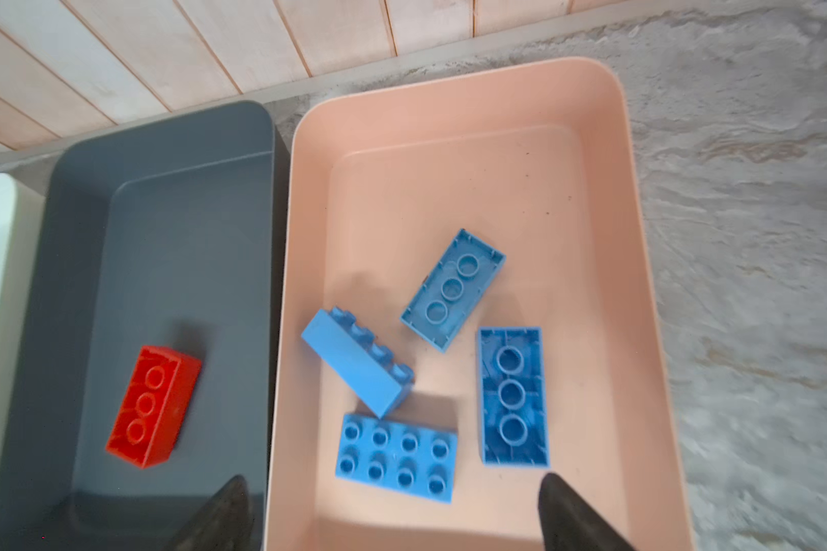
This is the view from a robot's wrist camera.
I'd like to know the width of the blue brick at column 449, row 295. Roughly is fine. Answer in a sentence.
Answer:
The physical width of the blue brick at column 449, row 295 comes out to 33 mm.
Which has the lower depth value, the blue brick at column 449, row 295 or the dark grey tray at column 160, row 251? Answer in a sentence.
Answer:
Looking at the blue brick at column 449, row 295 and the dark grey tray at column 160, row 251, what sits nearer the lens is the blue brick.
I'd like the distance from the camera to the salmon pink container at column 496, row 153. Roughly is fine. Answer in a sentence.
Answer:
The range from the camera to the salmon pink container at column 496, row 153 is 225 mm.
